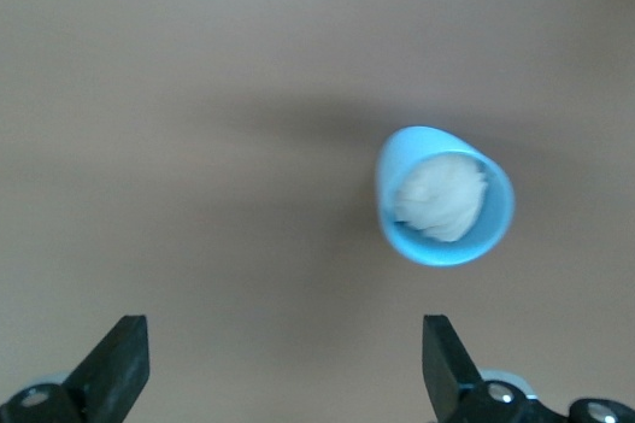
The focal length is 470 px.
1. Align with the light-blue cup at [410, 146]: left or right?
right
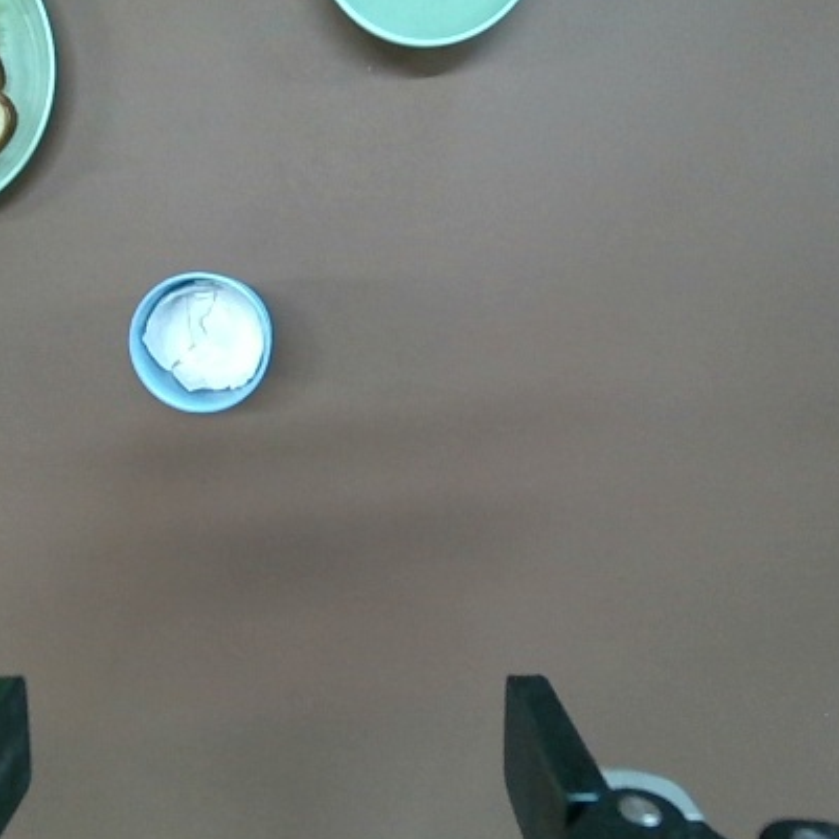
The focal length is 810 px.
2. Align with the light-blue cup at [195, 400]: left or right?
left
